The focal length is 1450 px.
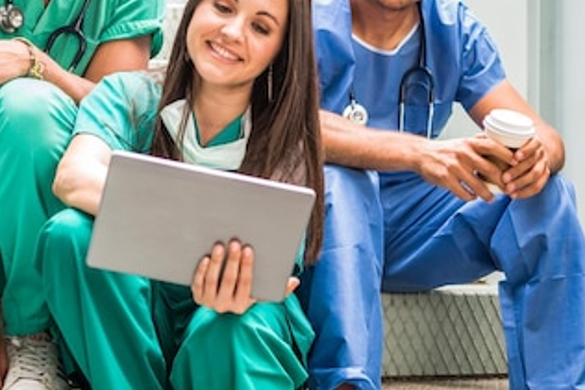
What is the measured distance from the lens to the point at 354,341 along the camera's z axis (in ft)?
5.44

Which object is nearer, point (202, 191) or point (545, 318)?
point (202, 191)

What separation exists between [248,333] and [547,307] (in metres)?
0.46

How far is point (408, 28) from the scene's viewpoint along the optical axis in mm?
2015

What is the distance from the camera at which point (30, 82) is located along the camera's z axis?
1675 millimetres

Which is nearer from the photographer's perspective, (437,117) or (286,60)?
(286,60)

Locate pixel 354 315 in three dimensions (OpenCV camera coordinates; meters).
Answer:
(0.07, 0.14, 1.67)

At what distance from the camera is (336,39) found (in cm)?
192

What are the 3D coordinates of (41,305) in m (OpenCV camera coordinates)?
(-0.28, 0.12, 1.66)

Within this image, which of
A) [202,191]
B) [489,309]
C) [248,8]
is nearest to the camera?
[202,191]

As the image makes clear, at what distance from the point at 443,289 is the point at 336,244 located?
0.42 m

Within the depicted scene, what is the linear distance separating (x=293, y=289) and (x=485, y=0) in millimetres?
952

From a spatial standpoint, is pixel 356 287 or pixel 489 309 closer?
pixel 356 287

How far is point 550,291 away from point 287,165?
39 centimetres

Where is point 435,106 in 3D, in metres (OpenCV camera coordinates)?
(0.20, -0.13, 2.04)

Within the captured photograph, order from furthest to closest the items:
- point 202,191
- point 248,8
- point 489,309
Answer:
point 489,309, point 248,8, point 202,191

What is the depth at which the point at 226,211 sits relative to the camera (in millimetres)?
1422

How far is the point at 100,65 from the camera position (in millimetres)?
1872

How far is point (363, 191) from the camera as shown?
5.84 feet

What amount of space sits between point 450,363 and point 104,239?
753mm

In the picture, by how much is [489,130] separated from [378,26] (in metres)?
0.36

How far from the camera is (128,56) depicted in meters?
1.87

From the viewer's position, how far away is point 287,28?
5.54 ft
